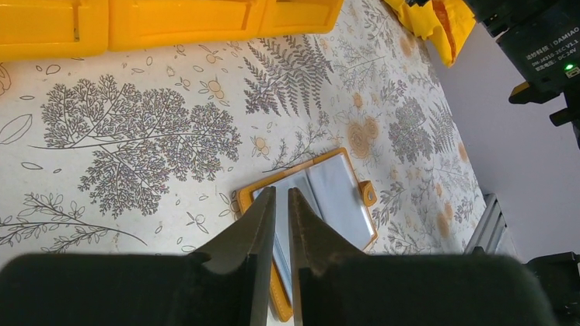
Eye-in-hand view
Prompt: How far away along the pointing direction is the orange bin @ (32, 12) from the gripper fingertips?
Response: 60 millimeters

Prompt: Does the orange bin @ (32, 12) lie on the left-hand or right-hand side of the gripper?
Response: left

